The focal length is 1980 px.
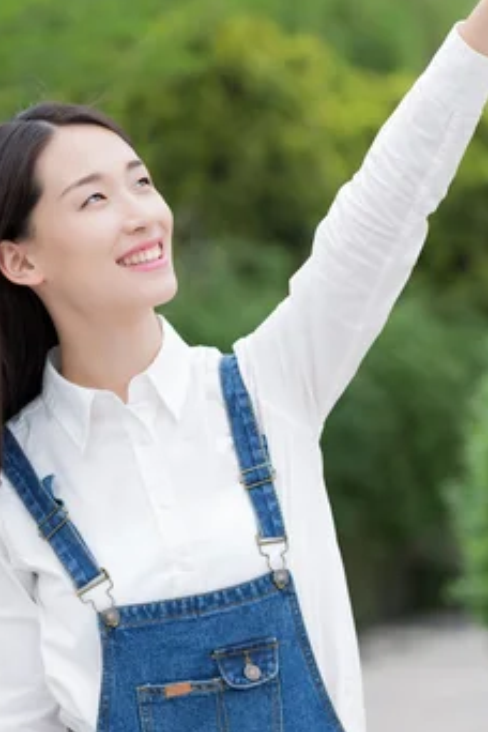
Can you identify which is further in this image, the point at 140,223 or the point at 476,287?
the point at 476,287

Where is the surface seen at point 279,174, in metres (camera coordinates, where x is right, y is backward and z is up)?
(0.20, -10.99, 1.06)

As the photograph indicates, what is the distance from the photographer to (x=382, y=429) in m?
10.4

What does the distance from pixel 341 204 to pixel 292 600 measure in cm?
41

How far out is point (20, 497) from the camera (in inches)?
80.9

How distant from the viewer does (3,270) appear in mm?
2140

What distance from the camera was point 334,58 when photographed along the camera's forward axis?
608 inches

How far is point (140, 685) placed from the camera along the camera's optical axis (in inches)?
77.6

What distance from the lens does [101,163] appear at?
6.88 feet

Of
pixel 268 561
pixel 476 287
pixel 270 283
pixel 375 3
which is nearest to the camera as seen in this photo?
pixel 268 561

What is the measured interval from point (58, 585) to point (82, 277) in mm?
322

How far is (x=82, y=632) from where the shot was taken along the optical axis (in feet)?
6.57

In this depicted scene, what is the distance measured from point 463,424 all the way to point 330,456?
1149 millimetres

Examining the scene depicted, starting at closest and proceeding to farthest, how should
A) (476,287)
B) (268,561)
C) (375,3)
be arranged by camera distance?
(268,561)
(476,287)
(375,3)

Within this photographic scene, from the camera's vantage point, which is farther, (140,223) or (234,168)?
(234,168)

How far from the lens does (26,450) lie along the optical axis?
82.7 inches

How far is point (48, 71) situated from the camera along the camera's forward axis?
906 cm

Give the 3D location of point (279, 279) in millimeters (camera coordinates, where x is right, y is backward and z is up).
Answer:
(187, -10471, 458)

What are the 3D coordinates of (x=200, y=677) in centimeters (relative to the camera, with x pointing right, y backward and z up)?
(-4, -198, -31)

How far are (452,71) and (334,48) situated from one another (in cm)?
1413

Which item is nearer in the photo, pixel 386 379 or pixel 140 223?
pixel 140 223

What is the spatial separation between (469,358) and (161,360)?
9.77 meters

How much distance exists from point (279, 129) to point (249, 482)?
8996 mm
